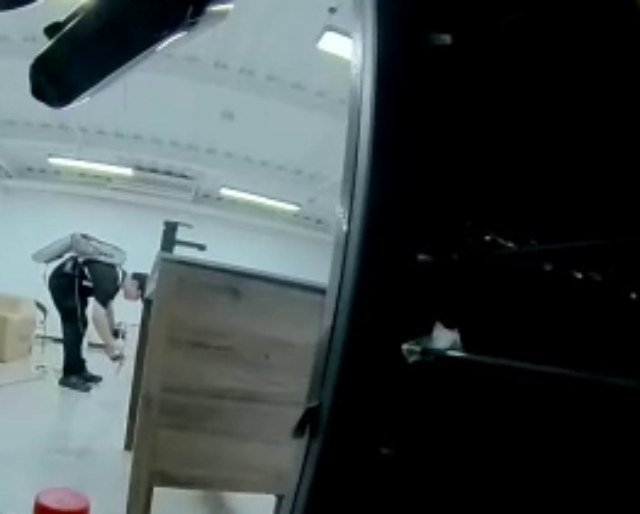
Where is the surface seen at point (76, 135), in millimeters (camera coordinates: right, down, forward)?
(-3198, -1904, 4434)

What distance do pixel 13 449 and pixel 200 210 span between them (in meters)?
4.422

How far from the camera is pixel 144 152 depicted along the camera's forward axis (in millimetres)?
4829

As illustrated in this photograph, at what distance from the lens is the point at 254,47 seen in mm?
3255

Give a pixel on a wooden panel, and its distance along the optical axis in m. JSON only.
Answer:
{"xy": [225, 378], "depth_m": 0.842}

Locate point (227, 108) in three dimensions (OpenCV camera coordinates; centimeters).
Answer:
(-97.7, -175.5, 423.4)

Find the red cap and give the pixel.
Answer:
(59, 512)

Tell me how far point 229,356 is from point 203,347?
0.072 metres

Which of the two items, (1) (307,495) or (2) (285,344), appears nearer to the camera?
(1) (307,495)

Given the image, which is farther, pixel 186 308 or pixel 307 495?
pixel 186 308

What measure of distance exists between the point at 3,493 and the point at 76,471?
1.180ft

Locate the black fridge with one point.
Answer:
(626,227)

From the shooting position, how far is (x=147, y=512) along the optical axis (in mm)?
706

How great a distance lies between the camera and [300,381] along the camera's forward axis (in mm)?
921

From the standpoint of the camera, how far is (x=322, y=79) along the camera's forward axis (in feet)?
12.202

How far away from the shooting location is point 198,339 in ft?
2.732

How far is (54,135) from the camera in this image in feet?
14.092

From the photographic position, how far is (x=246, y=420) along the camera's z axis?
0.846m

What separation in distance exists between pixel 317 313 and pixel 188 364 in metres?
0.357
